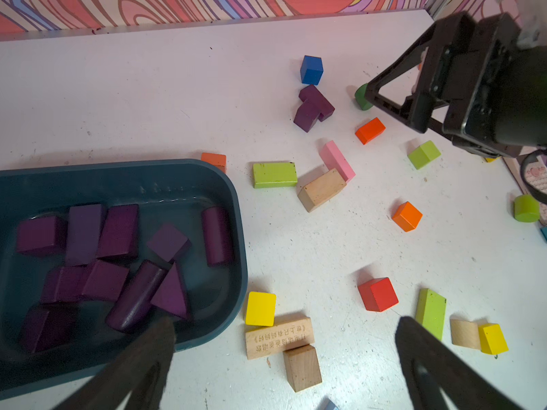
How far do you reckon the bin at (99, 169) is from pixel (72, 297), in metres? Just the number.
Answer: 0.113
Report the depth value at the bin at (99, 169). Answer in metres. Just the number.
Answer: 0.225
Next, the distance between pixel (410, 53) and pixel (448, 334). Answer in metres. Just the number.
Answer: 0.325
